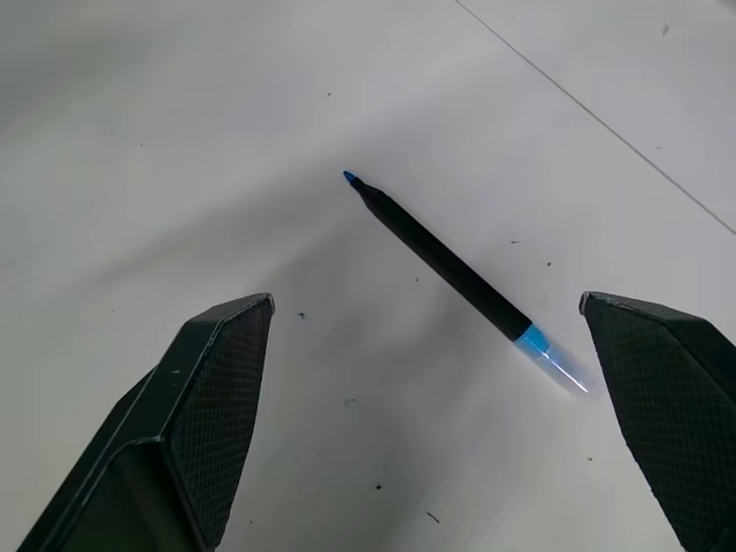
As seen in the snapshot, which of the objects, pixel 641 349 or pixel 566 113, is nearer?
pixel 641 349

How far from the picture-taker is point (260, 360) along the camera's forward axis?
3.75 inches

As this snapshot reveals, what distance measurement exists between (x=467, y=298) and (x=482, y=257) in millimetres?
31

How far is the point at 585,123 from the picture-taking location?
0.292 metres

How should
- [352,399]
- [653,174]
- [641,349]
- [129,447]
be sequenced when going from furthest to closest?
1. [653,174]
2. [352,399]
3. [641,349]
4. [129,447]

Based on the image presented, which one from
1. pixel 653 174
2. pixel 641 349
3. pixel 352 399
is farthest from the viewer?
pixel 653 174

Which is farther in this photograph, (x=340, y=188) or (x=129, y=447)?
(x=340, y=188)

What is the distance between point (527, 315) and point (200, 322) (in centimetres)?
17.5

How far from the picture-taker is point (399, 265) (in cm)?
21.5

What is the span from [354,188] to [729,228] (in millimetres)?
237

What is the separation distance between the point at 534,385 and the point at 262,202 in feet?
0.487

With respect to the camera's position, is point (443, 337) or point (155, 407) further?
point (443, 337)

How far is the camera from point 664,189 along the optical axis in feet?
0.916

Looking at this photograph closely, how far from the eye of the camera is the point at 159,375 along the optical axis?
6.5 centimetres

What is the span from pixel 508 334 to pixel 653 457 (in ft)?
0.401

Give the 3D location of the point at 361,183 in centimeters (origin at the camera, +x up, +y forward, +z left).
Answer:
(4.5, 21.9, 0.0)

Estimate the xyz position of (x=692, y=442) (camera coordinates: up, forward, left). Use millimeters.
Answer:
(-25, 68, -50)

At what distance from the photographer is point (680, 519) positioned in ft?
0.232

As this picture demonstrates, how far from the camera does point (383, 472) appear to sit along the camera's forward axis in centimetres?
16.9

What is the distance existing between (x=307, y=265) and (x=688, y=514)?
0.161 metres

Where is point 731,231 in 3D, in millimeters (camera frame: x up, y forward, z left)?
(27, 277, -229)

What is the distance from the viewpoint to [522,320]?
0.198 metres

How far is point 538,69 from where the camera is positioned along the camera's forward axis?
1.004 feet
